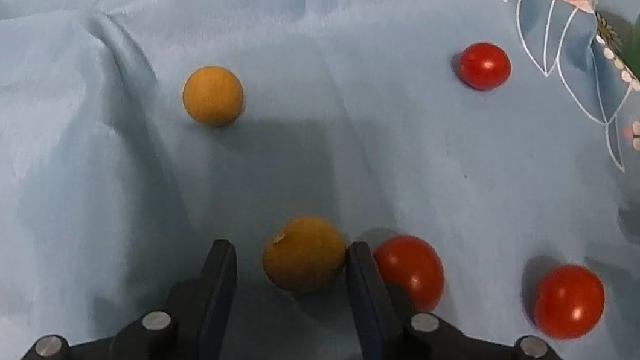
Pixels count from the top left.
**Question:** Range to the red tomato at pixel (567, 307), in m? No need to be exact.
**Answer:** 0.10 m

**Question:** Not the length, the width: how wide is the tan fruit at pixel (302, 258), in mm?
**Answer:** 26 mm

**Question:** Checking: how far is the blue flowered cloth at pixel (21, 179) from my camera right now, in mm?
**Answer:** 125 mm

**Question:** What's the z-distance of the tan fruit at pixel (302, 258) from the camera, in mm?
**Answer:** 109 mm

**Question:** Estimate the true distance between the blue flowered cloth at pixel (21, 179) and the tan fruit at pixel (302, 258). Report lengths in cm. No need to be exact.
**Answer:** 12 cm

